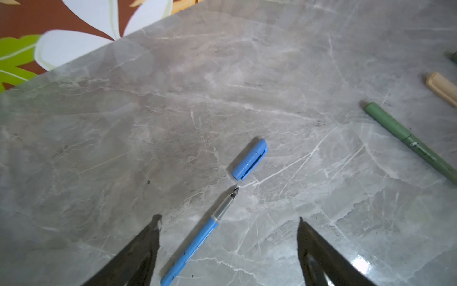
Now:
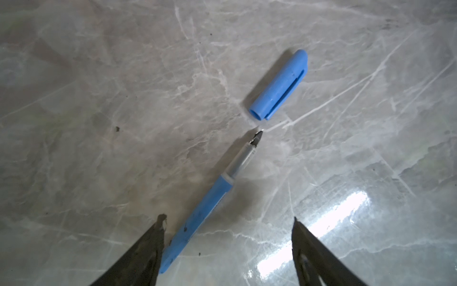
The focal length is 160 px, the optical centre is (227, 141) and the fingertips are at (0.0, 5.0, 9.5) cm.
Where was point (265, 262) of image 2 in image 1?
out of view
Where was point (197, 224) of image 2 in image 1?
[192, 251]
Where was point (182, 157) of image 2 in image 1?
[187, 202]
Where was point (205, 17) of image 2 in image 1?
[207, 117]
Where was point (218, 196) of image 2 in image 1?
[208, 231]
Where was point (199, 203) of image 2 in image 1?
[195, 236]
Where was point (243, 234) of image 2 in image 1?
[224, 262]
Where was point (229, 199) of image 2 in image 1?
[215, 234]
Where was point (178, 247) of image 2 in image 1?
[178, 267]
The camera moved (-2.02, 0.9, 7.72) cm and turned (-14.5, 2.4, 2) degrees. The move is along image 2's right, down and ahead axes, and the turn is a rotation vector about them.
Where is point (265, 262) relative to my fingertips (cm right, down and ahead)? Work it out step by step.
In image 1: out of view, so can't triangulate
Depth ≈ 12.5 cm
Right of the camera ≈ 3.0 cm
Down from the camera ≈ 8.8 cm
From the fingertips = (right, down, depth) − fingertips = (3.0, 8.8, 12.5) − (0.0, 5.0, 9.5) = (3.0, 3.8, 3.0) cm
Would closing now pinch that exact spot? no
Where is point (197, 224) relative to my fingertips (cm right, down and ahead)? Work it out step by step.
In image 1: (192, 251)
Lens distortion: small, but non-square pixels can throw off triangulation
Depth ≈ 11.5 cm
Right of the camera ≈ -2.2 cm
Down from the camera ≈ 5.6 cm
From the fingertips = (right, down, depth) − fingertips = (-2.2, 5.6, 11.5) − (0.0, 5.0, 9.5) = (-2.2, 0.6, 2.0) cm
Would closing now pinch that exact spot? no
